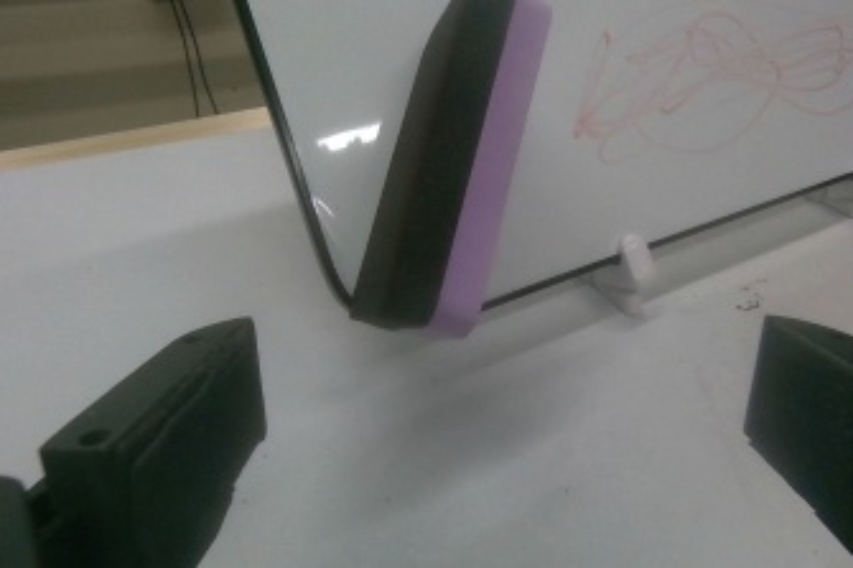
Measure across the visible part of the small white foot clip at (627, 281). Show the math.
Physical size: about 2.6 cm
Edge pixels: (612, 300), (650, 255)
Apparent size = sqrt((650 - 612)^2 + (300 - 255)^2) = 59 px
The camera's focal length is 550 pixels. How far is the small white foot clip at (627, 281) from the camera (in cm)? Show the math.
Distance from the camera = focal length * physical size / apparent size = 550 * 2.6 / 59 = 24.2 cm
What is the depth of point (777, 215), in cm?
31.0
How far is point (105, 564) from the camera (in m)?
0.060
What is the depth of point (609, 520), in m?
0.173
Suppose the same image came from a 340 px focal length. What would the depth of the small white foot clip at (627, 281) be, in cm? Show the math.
Distance from the camera = focal length * physical size / apparent size = 340 * 2.6 / 59 = 15.0 cm
